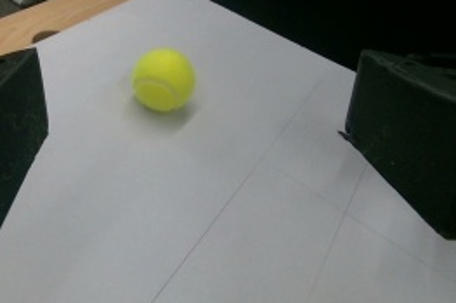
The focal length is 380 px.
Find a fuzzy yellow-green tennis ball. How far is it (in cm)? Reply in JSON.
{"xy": [163, 77], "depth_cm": 37.3}
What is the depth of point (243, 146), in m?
0.399
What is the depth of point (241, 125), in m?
0.422
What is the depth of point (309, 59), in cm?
55.0
